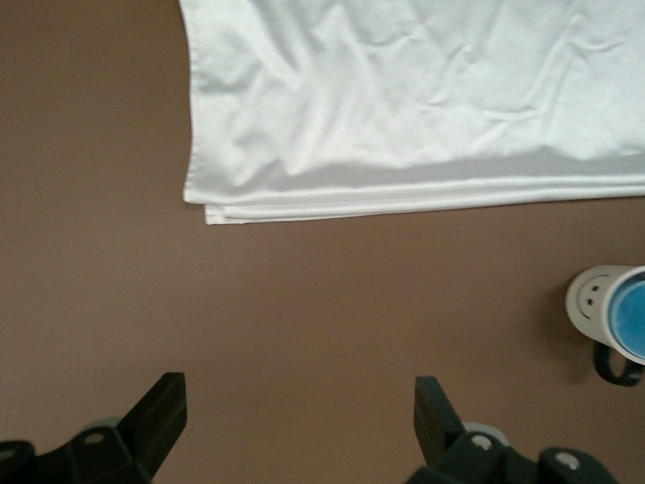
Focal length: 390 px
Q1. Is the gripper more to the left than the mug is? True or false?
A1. true

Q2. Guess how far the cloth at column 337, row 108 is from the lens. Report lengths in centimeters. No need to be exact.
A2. It's about 49 cm away.

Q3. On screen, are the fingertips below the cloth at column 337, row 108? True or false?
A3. True.

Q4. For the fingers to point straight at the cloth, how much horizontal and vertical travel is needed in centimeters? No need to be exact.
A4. 2 cm right and 20 cm up should do it.

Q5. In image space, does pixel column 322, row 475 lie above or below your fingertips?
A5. Pixel column 322, row 475 appears below the fingertips in the image.

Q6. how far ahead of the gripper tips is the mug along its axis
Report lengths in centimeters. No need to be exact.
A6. 21 cm in the pointing direction.

